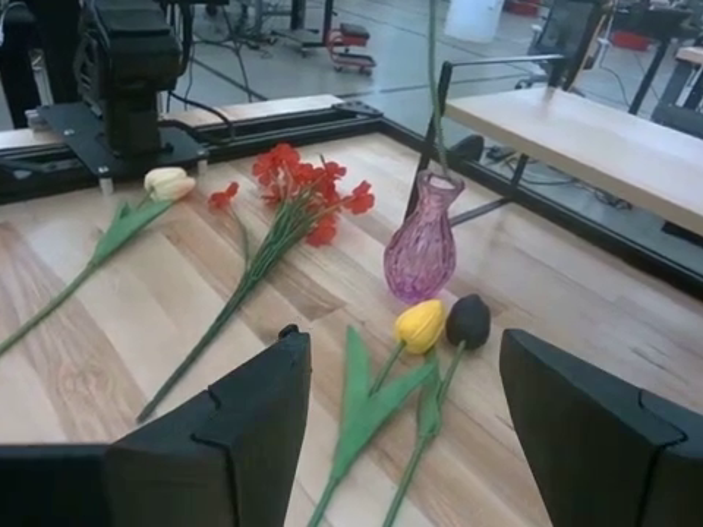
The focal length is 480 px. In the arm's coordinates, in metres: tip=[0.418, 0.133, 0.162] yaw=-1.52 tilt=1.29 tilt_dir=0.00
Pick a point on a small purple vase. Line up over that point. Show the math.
Small purple vase: at (421, 252)
Where the gripper would land: below the picture
Error right in the picture ~ 0.060 m
Error up in the picture ~ 0.242 m
Picture right, in the arm's axes = (cos(yaw), sin(yaw)) = (cos(-1.52), sin(-1.52)) = (0.051, -0.999)
Picture up, in the arm's axes = (-sin(yaw), cos(yaw)) = (0.999, 0.051)
Move = error right * picture right + error up * picture up = 0.060 * (0.051, -0.999) + 0.242 * (0.999, 0.051) = (0.245, -0.048) m
New position = tip + move = (0.418, 0.133) + (0.245, -0.048) = (0.663, 0.085) m
Distance to move = sqrt(0.245**2 + (-0.048)**2) = 0.250 m
Already lined up (within 0.02 m)? 0.250 >= 0.02, so no
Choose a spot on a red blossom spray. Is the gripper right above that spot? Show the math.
Red blossom spray: at (302, 185)
Where the gripper would land: below the picture
Error right in the picture ~ -0.049 m
Error up in the picture ~ 0.381 m
Picture right, in the arm's axes = (cos(yaw), sin(yaw)) = (cos(-1.52), sin(-1.52)) = (0.051, -0.999)
Picture up, in the arm's axes = (-sin(yaw), cos(yaw)) = (0.999, 0.051)
Move = error right * picture right + error up * picture up = -0.049 * (0.051, -0.999) + 0.381 * (0.999, 0.051) = (0.378, 0.068) m
New position = tip + move = (0.418, 0.133) + (0.378, 0.068) = (0.796, 0.201) m
Distance to move = sqrt(0.378**2 + 0.068**2) = 0.384 m
Lined up (within 0.02 m)? 0.384 >= 0.02, so no
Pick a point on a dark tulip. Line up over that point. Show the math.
Dark tulip: at (469, 318)
Where the gripper would land: below the picture
Error right in the picture ~ 0.100 m
Error up in the picture ~ 0.195 m
Picture right, in the arm's axes = (cos(yaw), sin(yaw)) = (cos(-1.52), sin(-1.52)) = (0.051, -0.999)
Picture up, in the arm's axes = (-sin(yaw), cos(yaw)) = (0.999, 0.051)
Move = error right * picture right + error up * picture up = 0.100 * (0.051, -0.999) + 0.195 * (0.999, 0.051) = (0.200, -0.090) m
New position = tip + move = (0.418, 0.133) + (0.200, -0.090) = (0.618, 0.043) m
Distance to move = sqrt(0.200**2 + (-0.090)**2) = 0.219 m
Already lined up (within 0.02 m)? 0.219 >= 0.02, so no
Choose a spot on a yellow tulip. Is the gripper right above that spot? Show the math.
Yellow tulip: at (421, 322)
Where the gripper would land: below the picture
Error right in the picture ~ 0.059 m
Error up in the picture ~ 0.183 m
Picture right, in the arm's axes = (cos(yaw), sin(yaw)) = (cos(-1.52), sin(-1.52)) = (0.051, -0.999)
Picture up, in the arm's axes = (-sin(yaw), cos(yaw)) = (0.999, 0.051)
Move = error right * picture right + error up * picture up = 0.059 * (0.051, -0.999) + 0.183 * (0.999, 0.051) = (0.186, -0.050) m
New position = tip + move = (0.418, 0.133) + (0.186, -0.050) = (0.604, 0.083) m
Distance to move = sqrt(0.186**2 + (-0.050)**2) = 0.193 m
Lined up (within 0.02 m)? 0.193 >= 0.02, so no
